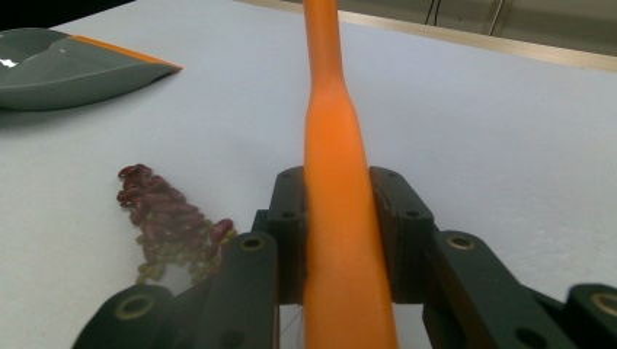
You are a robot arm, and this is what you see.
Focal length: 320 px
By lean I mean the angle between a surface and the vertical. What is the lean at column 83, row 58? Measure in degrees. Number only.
82

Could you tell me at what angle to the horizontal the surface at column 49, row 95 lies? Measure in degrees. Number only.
62

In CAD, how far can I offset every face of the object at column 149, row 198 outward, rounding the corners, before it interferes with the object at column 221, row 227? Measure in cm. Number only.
4

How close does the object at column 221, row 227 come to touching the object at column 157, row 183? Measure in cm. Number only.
5

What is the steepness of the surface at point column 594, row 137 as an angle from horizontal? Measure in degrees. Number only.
0

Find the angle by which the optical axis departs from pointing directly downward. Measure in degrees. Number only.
46

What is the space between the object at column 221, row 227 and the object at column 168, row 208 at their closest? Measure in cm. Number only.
3

